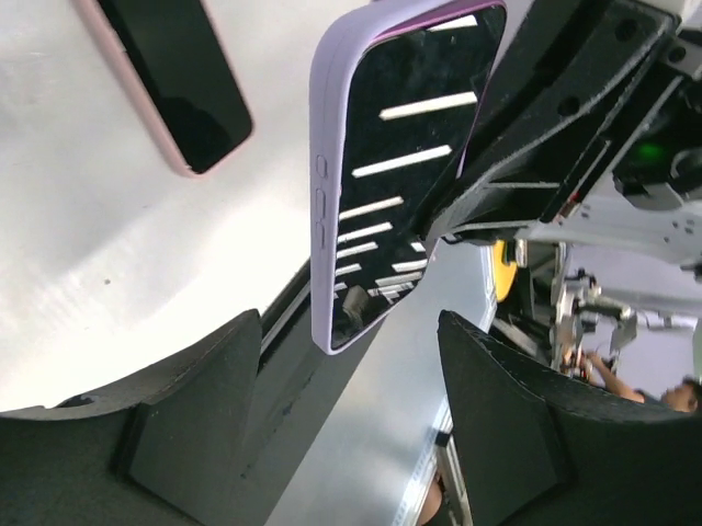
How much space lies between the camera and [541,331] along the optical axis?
2466 mm

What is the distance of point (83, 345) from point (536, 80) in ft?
0.891

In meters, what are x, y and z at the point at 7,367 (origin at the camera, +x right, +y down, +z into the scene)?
(-0.173, 0.049, 0.212)

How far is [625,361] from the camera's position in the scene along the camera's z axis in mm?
3594

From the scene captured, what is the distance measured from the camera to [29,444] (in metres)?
0.047

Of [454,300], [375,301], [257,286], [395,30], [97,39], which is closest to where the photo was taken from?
[395,30]

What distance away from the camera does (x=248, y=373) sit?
132 mm

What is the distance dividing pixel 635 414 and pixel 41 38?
275mm

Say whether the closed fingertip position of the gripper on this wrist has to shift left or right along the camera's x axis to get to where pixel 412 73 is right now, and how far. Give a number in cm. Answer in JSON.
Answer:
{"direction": "right", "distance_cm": 1.8}

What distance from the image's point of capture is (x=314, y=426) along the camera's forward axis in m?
0.447

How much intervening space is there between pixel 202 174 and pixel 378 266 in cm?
16.3

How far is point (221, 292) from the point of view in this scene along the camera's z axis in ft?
1.063

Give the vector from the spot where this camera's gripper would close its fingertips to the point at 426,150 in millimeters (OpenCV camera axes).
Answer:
(27, -59, 1)

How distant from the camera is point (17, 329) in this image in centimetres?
21.3

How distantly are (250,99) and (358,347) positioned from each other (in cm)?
30.0

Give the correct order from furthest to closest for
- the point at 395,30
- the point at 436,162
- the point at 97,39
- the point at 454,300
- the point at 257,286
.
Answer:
the point at 454,300, the point at 257,286, the point at 97,39, the point at 436,162, the point at 395,30

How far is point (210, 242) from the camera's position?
1.016ft

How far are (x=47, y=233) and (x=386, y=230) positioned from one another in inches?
7.00

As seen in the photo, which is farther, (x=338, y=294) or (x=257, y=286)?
(x=257, y=286)

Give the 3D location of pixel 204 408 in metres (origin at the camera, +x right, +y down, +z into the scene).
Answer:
(-0.033, 0.030, 0.093)

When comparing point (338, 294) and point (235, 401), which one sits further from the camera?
point (338, 294)

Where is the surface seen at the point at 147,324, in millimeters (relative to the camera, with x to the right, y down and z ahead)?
(-133, 35, 275)

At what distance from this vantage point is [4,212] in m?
0.203

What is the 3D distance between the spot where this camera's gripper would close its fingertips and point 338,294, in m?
0.028

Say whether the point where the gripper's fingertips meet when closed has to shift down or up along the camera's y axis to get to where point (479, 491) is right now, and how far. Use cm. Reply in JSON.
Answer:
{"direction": "down", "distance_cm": 3.6}

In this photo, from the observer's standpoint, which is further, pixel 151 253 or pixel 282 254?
pixel 282 254

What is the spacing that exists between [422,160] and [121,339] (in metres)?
0.214
